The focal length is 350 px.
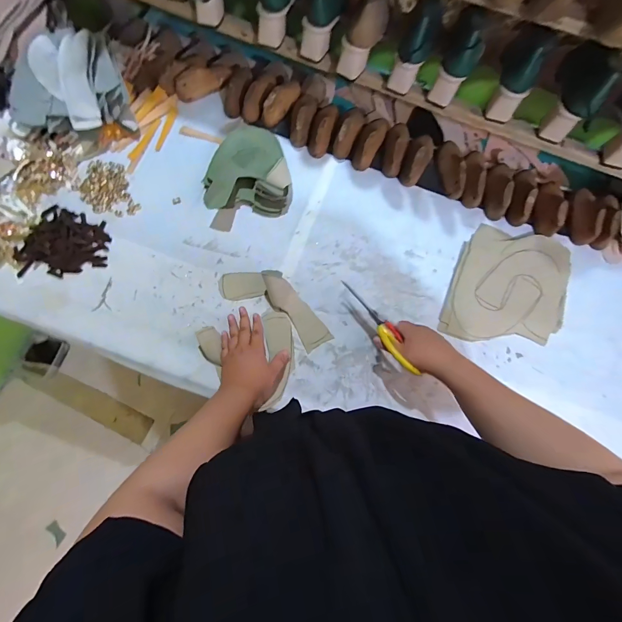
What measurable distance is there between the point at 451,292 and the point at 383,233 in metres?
0.184

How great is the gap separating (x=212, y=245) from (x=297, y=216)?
0.617 feet

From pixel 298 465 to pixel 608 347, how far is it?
0.678 meters

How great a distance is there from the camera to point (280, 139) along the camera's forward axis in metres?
0.779

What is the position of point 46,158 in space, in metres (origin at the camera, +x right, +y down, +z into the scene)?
(-0.567, -0.326, 0.718)

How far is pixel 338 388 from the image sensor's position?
25.30 inches

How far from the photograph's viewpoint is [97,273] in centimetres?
66.9

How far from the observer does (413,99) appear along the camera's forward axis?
714 millimetres

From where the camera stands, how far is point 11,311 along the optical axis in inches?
25.36

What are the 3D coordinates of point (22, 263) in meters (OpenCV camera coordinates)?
(-0.571, -0.093, 0.659)

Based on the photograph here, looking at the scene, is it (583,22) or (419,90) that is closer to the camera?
(583,22)

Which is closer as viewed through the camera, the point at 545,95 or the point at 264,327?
the point at 264,327

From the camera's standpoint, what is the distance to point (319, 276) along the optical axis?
69.6cm

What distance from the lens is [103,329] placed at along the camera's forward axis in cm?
63.5

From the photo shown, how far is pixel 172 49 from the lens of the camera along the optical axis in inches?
34.69

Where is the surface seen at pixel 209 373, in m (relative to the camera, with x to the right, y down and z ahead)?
(-0.187, 0.115, 0.631)

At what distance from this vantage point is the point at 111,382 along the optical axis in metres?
1.345

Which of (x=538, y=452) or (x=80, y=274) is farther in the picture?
(x=80, y=274)

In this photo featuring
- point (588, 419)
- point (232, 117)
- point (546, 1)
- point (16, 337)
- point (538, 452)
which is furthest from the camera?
point (16, 337)

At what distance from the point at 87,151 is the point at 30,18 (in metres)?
0.277

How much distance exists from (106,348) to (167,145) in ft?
1.534

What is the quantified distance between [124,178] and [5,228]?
0.816ft

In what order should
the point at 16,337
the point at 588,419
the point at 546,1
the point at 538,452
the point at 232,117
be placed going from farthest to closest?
the point at 16,337 → the point at 232,117 → the point at 588,419 → the point at 546,1 → the point at 538,452
